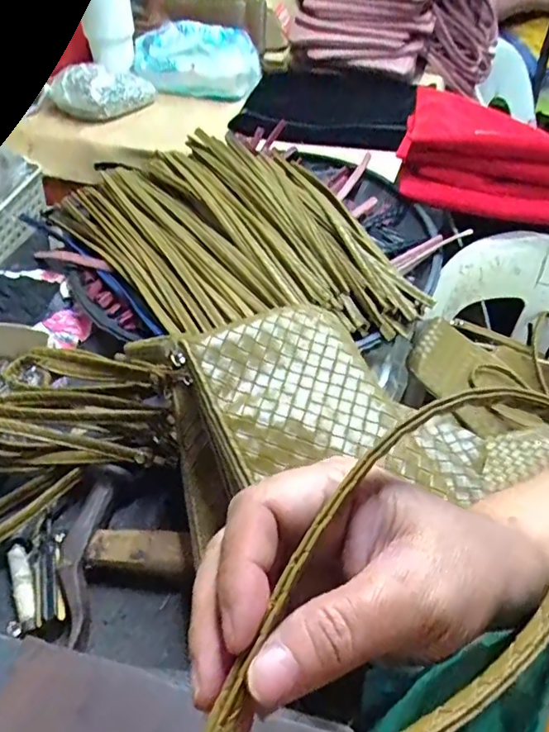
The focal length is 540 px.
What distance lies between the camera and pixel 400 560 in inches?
6.20

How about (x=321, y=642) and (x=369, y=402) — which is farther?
(x=369, y=402)

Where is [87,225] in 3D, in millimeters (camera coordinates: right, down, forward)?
(-223, -167, 644)

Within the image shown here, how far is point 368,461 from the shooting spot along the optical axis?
164mm

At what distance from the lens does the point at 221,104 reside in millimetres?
986

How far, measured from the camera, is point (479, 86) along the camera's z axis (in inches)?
42.12

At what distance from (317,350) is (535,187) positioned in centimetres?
50.3

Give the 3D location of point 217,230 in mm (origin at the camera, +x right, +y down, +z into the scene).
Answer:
(-63, -147, 590)

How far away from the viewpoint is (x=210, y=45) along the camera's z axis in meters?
0.92

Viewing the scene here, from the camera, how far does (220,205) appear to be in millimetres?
608

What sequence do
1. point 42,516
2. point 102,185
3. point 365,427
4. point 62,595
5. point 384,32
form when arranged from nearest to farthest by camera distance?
point 365,427, point 62,595, point 42,516, point 102,185, point 384,32

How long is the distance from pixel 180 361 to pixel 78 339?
0.954 ft

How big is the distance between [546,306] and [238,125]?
21.70 inches

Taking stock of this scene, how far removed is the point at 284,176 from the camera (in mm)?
674

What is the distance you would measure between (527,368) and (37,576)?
644 millimetres

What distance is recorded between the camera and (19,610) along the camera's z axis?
36.4 centimetres

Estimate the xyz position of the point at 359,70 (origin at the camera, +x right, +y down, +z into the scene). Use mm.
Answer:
(150, -522, 957)

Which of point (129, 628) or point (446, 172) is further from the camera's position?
point (446, 172)

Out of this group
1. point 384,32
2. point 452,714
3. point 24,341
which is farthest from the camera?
point 384,32

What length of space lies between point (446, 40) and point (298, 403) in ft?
3.32

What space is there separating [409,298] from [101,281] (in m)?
0.34

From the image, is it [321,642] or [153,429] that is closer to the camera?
[321,642]

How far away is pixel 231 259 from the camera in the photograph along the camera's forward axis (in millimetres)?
566
